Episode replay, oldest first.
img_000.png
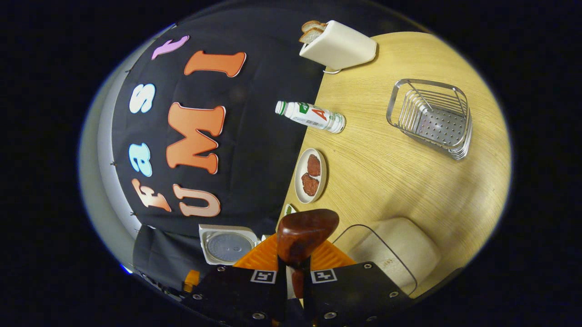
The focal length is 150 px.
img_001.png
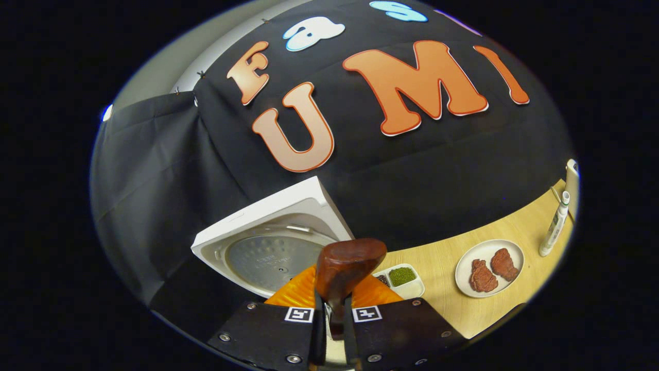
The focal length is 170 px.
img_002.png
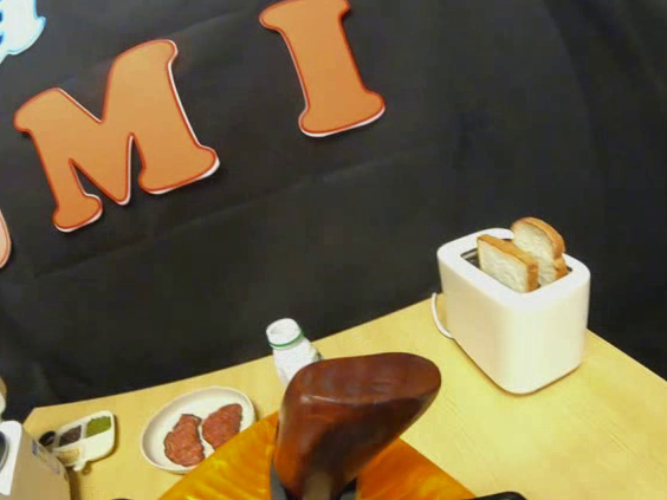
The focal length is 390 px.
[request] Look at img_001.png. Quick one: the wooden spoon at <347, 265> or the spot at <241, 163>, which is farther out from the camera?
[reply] The spot at <241, 163>.
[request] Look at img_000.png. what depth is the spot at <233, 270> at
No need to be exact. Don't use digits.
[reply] Six centimetres.
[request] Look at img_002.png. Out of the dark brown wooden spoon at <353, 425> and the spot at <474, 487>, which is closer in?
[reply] The dark brown wooden spoon at <353, 425>.
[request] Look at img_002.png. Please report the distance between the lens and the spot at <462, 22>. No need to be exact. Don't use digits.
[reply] Sixty-three centimetres.
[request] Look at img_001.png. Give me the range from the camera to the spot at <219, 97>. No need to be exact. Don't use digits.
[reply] Fifty-seven centimetres.
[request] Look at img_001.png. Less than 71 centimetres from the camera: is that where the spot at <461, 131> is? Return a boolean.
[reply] True
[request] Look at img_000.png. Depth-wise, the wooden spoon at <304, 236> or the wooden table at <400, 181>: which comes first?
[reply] The wooden spoon.
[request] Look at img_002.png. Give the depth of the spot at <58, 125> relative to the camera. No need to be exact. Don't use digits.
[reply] Fifty-three centimetres.
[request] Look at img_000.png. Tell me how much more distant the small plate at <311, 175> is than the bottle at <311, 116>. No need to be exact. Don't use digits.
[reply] Eighteen centimetres.
